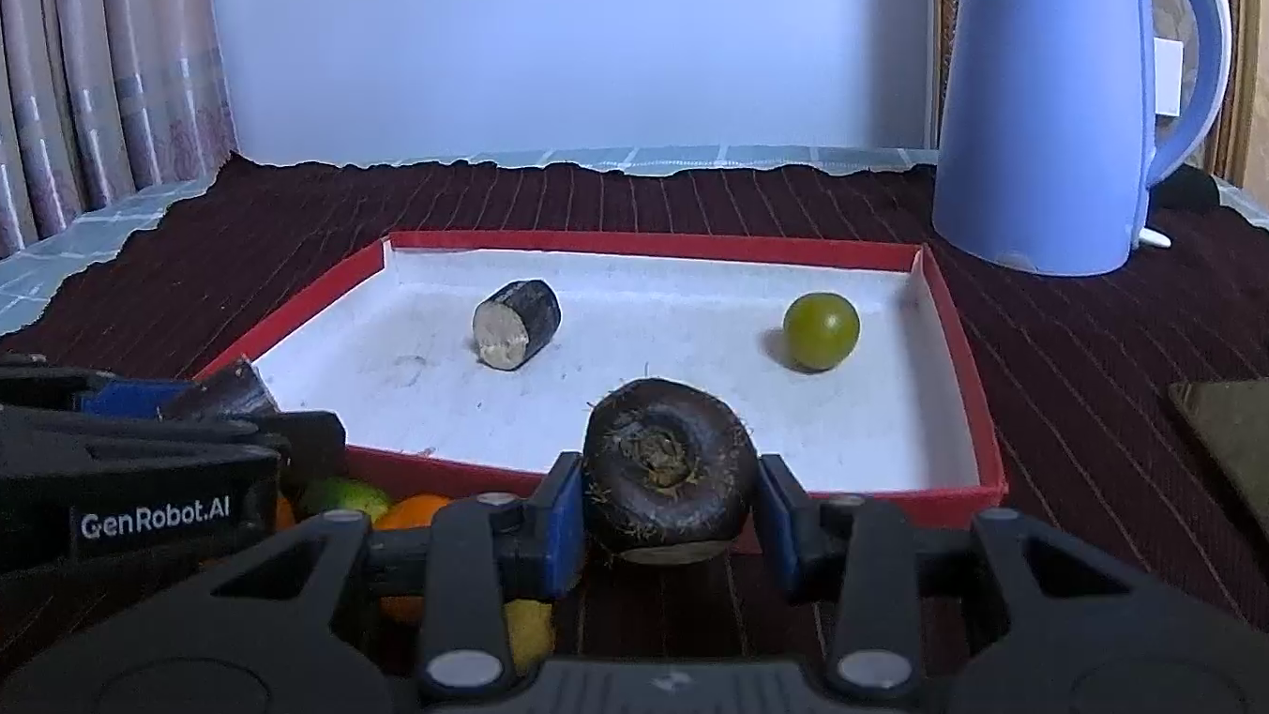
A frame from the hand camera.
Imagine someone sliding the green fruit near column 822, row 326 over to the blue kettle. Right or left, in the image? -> Right
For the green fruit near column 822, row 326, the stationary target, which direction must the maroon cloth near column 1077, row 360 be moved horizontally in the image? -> Left
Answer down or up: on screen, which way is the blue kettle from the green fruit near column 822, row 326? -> Up
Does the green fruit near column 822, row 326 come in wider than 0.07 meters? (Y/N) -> N
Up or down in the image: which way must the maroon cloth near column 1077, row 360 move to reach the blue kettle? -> Up
